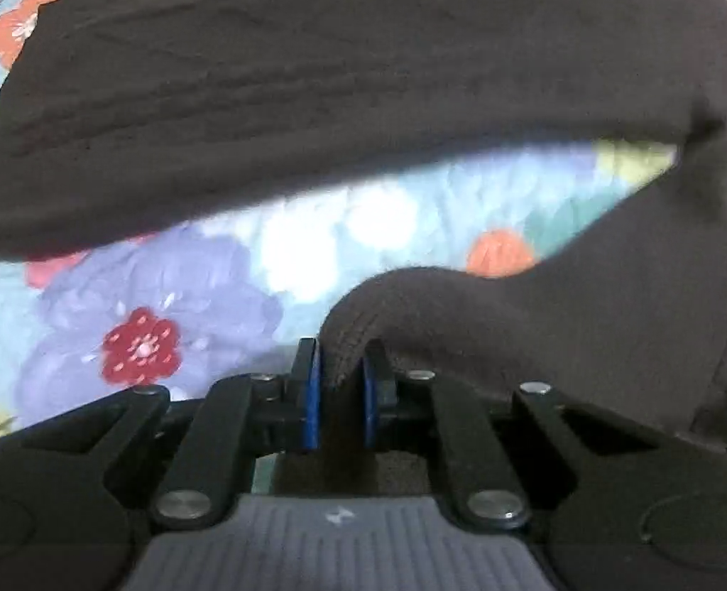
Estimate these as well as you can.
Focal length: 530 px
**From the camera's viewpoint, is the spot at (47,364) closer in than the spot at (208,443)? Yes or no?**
no

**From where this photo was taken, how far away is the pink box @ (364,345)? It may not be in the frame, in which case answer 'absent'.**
absent

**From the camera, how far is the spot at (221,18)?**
383 mm

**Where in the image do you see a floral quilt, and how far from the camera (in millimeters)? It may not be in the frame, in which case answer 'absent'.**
(160,300), 271 mm

